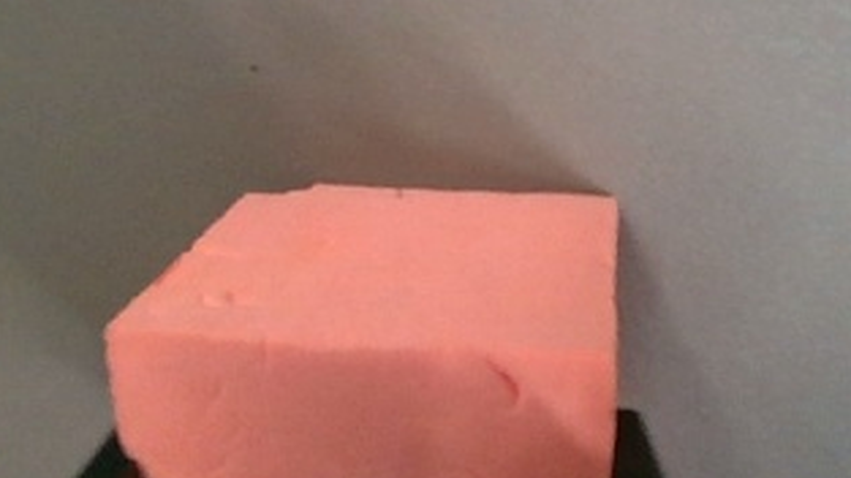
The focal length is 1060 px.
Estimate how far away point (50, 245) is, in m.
0.194
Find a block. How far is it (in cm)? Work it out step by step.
Position in the image: (368, 378)
Opposite edges: (137, 458), (610, 458)
Apparent size = 610 - 137 = 473 px
True size ≈ 6.1 cm
Distance = focal length × true size / apparent size = 1060 × 6.1 / 473 = 13.7 cm
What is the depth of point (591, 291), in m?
0.138
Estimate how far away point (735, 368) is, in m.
0.176
